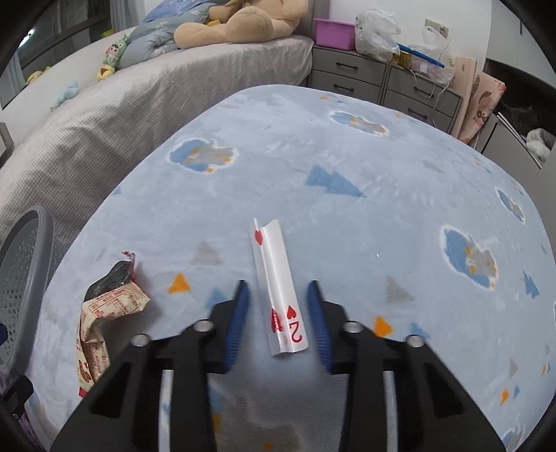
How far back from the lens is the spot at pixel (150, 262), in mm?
The spot at pixel (150, 262) sits about 136 millimeters away.
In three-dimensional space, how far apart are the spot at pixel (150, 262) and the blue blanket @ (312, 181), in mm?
Roughly 148 millimeters in a straight line.
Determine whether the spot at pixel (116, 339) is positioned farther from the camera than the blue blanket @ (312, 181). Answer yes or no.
no
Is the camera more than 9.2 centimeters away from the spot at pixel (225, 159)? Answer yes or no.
yes
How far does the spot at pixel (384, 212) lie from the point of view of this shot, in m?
0.164 meters, roughly.
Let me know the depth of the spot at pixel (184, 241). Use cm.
Depth: 14.7 centimeters.
